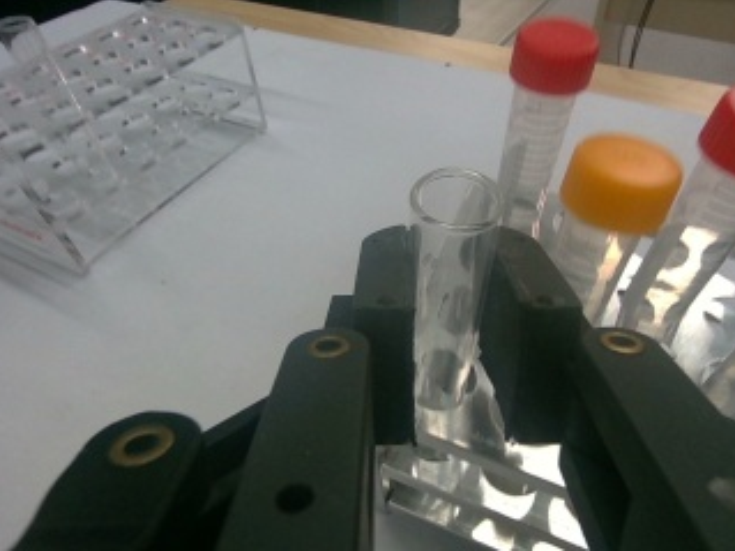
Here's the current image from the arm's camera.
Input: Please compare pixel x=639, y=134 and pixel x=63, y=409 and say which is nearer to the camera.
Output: Of pixel x=639, y=134 and pixel x=63, y=409, nearest the camera position is pixel x=63, y=409.
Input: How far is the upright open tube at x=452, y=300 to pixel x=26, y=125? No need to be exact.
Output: The 3D distance between the upright open tube at x=452, y=300 and pixel x=26, y=125 comes to 24cm.
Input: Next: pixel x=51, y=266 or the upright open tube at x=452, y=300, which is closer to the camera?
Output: Checking pixel x=51, y=266 against the upright open tube at x=452, y=300, the one with less depth is the upright open tube at x=452, y=300.
